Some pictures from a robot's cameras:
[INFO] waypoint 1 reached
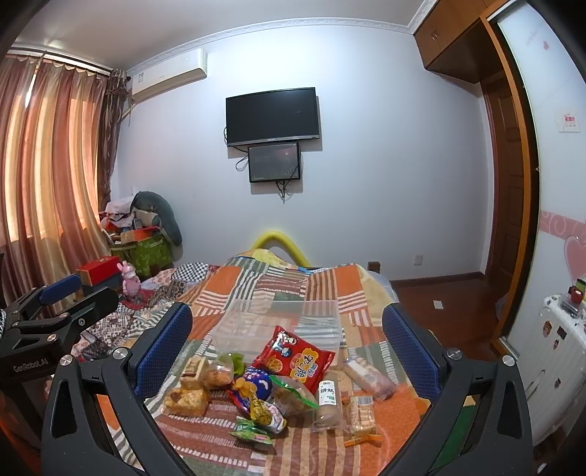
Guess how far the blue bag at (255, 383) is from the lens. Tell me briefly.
About 0.30 metres.
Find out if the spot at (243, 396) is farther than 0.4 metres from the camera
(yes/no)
No
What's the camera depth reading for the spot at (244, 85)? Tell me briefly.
Depth: 1.51 metres.
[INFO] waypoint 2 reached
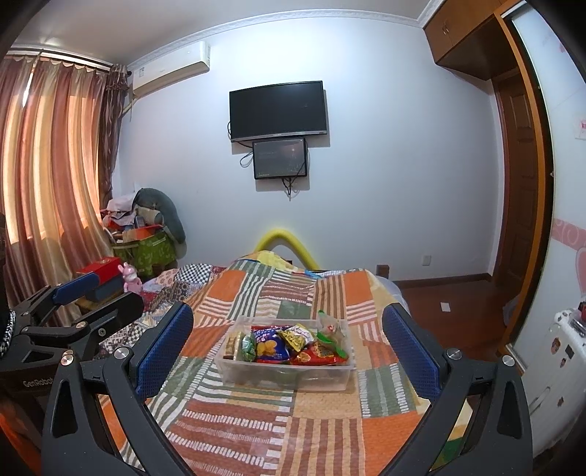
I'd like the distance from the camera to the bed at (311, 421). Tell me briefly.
Its depth is about 0.28 metres.
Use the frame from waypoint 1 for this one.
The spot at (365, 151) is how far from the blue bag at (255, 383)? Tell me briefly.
Just about 1.69 metres.
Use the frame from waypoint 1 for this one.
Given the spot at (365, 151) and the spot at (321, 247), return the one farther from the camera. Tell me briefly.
The spot at (321, 247) lies farther out.
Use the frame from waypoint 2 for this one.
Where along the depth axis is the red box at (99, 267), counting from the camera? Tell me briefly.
Estimated at 0.90 metres.
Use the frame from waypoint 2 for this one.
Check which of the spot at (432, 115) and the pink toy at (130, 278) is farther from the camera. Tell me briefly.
The spot at (432, 115) is further away.
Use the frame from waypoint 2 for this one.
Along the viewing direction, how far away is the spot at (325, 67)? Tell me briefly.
Looks like 1.33 metres.
